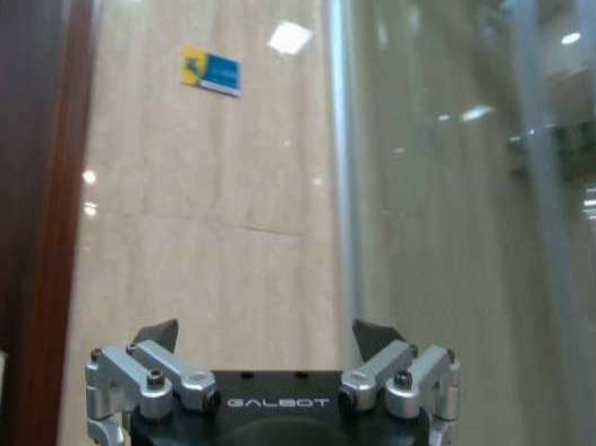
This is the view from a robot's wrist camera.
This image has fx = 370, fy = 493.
(1) how long the sign is?
A) 0.191 meters B) 0.043 meters C) 0.116 meters D) 0.071 meters
Solution: C
